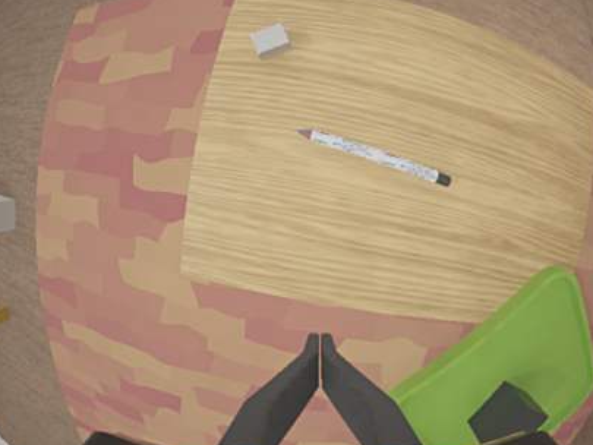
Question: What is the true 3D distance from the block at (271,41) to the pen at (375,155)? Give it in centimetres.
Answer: 12.9 centimeters

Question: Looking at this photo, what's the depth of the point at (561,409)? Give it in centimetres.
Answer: 24.4 centimeters

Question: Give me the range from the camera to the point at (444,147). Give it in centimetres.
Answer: 22.6 centimeters

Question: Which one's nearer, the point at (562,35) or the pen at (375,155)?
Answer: the pen at (375,155)

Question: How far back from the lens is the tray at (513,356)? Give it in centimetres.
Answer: 24.0 centimeters

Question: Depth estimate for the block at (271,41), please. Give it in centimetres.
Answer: 21.2 centimeters

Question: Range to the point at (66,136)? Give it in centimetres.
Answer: 25.5 centimeters

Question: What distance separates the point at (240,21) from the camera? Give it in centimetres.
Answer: 22.6 centimeters

